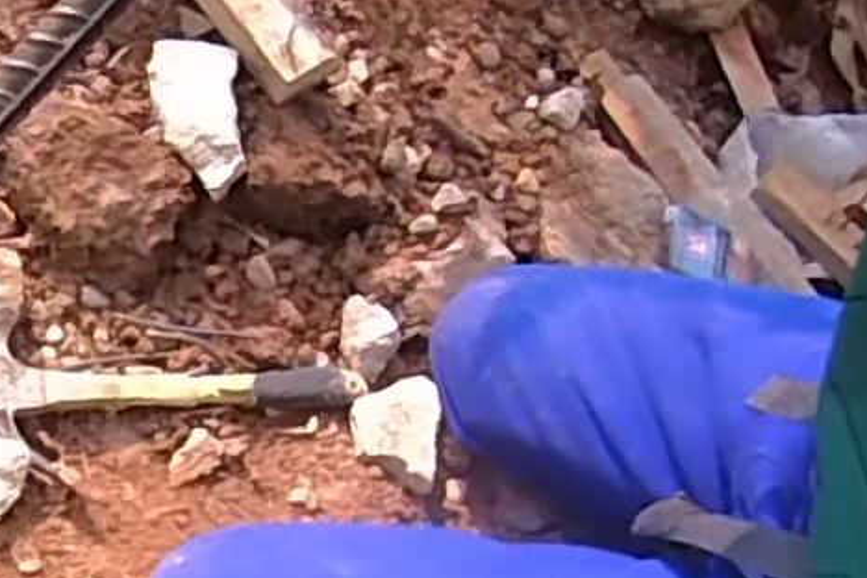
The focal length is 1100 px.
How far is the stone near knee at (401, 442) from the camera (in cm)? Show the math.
Edge pixels: (418, 375), (418, 495)
Physical size ≈ 8.7 cm
Apparent size = 495 − 375 = 120 px
Depth = focal length × physical size ÷ apparent size = 1100 × 8.7 ÷ 120 = 79.8 cm
